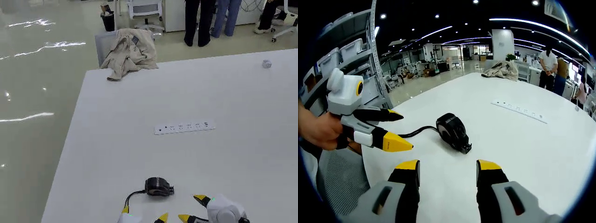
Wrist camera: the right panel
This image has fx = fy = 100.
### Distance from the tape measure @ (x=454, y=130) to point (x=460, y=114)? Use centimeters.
17.6 centimeters

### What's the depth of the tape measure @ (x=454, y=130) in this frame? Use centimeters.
23.2 centimeters

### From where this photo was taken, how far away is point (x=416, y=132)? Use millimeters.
336 millimeters

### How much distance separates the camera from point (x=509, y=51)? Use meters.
3.656 meters

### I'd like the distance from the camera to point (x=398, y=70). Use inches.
157.6 inches

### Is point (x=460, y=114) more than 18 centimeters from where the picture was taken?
yep

